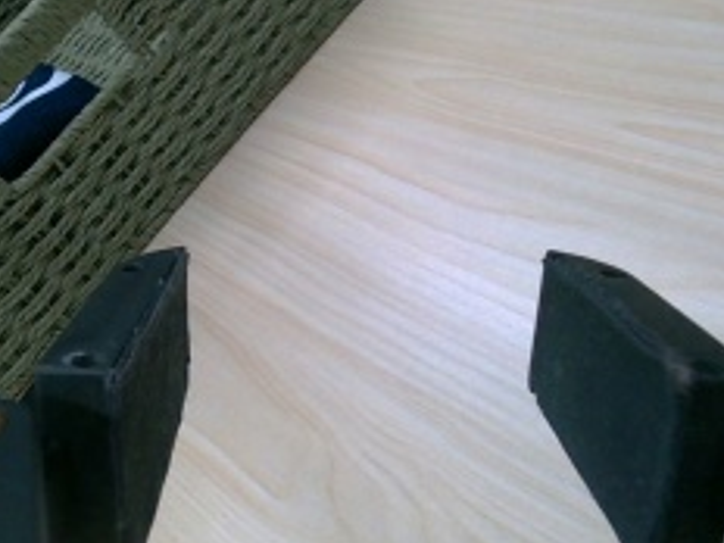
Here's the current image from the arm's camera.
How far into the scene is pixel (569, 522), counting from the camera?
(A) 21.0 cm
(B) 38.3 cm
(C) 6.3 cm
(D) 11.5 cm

A

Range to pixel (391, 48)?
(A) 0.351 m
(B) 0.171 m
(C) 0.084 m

A

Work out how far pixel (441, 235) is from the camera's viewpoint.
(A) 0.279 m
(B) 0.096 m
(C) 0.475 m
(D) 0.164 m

A

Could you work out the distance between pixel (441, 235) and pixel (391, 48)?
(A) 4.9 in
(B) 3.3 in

A

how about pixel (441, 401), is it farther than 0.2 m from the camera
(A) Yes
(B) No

A

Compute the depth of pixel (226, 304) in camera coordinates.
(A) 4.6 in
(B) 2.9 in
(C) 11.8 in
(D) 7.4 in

C

